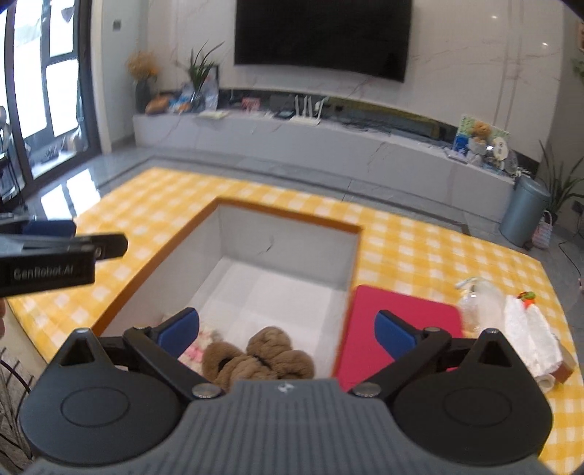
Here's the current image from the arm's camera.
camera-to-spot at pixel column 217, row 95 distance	192.1 cm
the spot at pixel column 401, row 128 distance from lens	166.1 cm
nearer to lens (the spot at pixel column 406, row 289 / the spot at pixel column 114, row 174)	the spot at pixel column 406, row 289
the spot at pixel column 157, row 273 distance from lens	28.1 cm
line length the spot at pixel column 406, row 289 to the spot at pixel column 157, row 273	37.0 cm
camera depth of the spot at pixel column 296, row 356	25.8 cm
